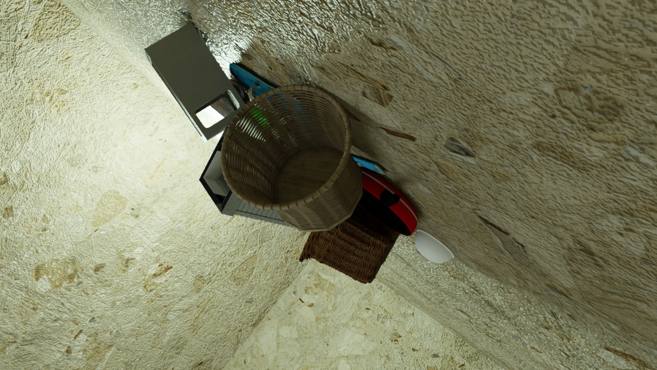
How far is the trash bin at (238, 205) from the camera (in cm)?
108.6
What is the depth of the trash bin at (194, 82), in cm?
107.0
